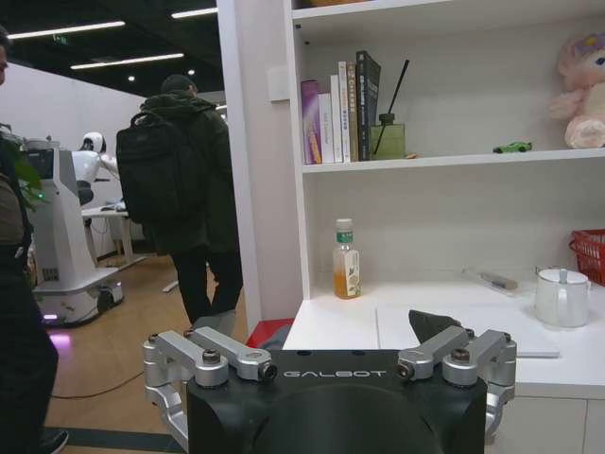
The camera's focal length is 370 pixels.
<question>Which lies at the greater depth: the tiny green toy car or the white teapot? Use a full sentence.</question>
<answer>Given the tiny green toy car and the white teapot, the farther one from the lens is the tiny green toy car.</answer>
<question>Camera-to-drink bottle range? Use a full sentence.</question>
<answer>Measured from the camera, the drink bottle is 92.7 cm away.</answer>
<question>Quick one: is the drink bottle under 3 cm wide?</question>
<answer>No.</answer>
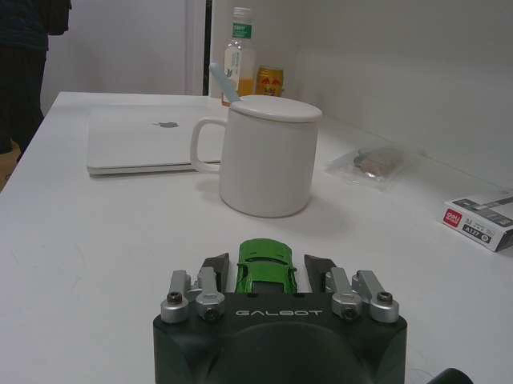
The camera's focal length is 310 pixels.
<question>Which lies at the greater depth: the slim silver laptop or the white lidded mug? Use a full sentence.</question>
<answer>Given the slim silver laptop and the white lidded mug, the farther one from the lens is the slim silver laptop.</answer>
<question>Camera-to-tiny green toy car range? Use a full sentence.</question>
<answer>Measured from the camera, the tiny green toy car is 19.4 cm away.</answer>
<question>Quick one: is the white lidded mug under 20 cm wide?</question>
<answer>Yes.</answer>
